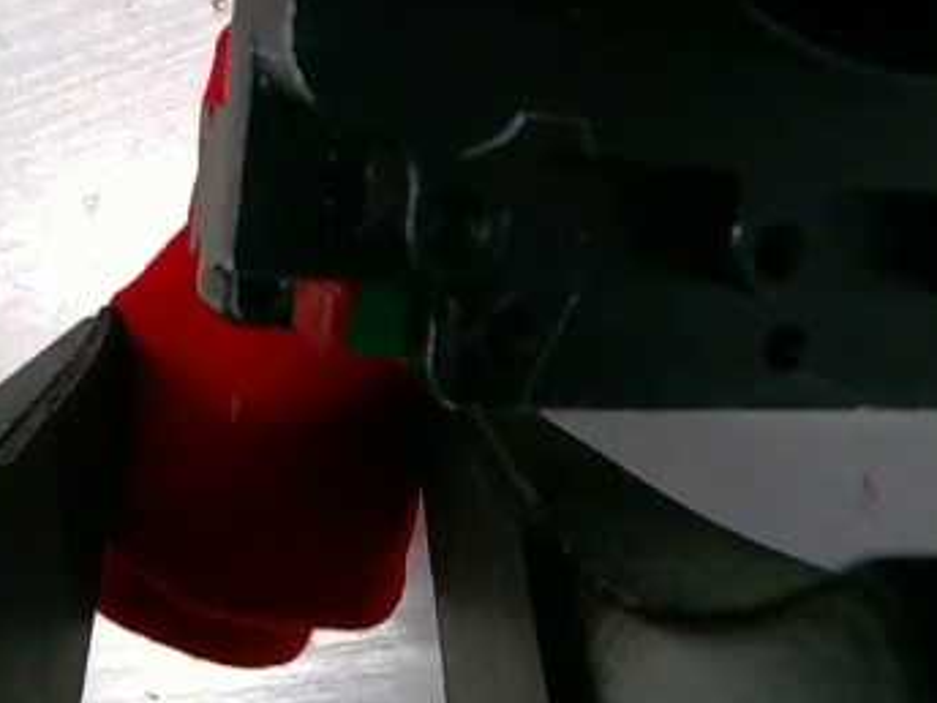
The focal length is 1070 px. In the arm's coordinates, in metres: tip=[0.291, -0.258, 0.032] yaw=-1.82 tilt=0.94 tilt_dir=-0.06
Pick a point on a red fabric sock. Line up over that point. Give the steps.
Red fabric sock: at (268, 505)
Where the gripper would land: (316, 327)
Error right in the picture ≈ 0.005 m (as if seen from straight overhead; perspective puts the point's pixel left of the landing spot)
Error up in the picture ≈ -0.019 m
Picture right, in the arm's axes = (cos(yaw), sin(yaw)) = (cos(-1.82), sin(-1.82)) = (-0.247, -0.969)
Picture up, in the arm's axes = (-sin(yaw), cos(yaw)) = (0.969, -0.247)
Move = error right · picture right + error up · picture up = 0.005 · (-0.247, -0.969) + (-0.019) · (0.969, -0.247) = (-0.020, 0.000) m
Target = tip + move = (0.291, -0.258) + (-0.020, 0.000) = (0.271, -0.258) m
Length of the move = √((-0.020)² + 0.000²) = 0.02000 m
Lined up before moving (within 0.02 m)? 0.02000 ≥ 0.02, so no
